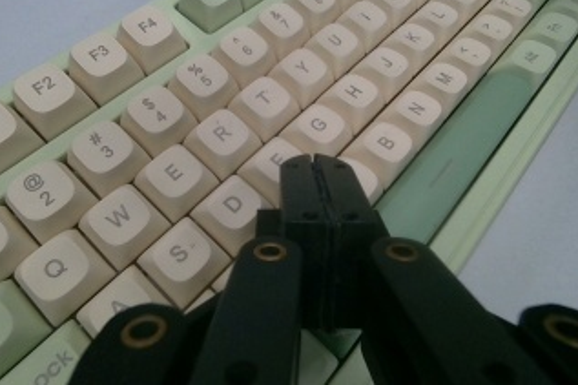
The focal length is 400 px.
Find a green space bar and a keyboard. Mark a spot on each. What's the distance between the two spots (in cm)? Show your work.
Green space bar: at (418, 201), depth: about 11.5 cm
Keyboard: at (345, 52), depth: about 14.1 cm
Difference in the image plane: about 5.4 cm
Depth difference = 14.1 - 11.5 = 2.6 cm
Total distance = sqrt(difference in the image plane^2 + depth difference^2) = sqrt(5.4^2 + 2.6^2) = 6.0 cm
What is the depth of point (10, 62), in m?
0.17
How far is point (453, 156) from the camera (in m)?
0.12
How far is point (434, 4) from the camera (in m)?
0.16
